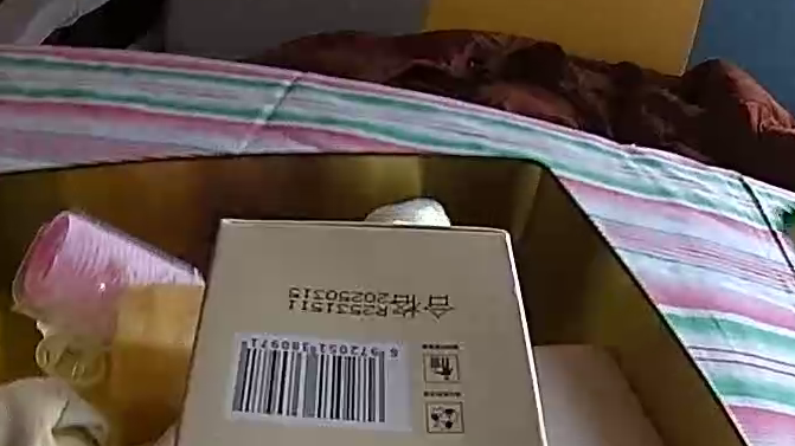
quick one: in the image, would the pink roll at pixel column 101, row 260 go down or up to get to the barcode at pixel column 313, row 382?
Down.
From the camera's view, to reach the barcode at pixel column 313, row 382, which way must the pink roll at pixel column 101, row 260 travel horizontally?
Right.
Across the image, toward the gold-lined box at pixel column 643, row 317, which way does the barcode at pixel column 313, row 382 need to go? Left or right?
Right.
With respect to the barcode at pixel column 313, row 382, where is the pink roll at pixel column 101, row 260 in depth from the camera: closer or farther?
Farther.
Imagine the robot picked up the barcode at pixel column 313, row 382 and placed it at the gold-lined box at pixel column 643, row 317. Would it have moved the object closer to the camera or farther from the camera?
Farther.
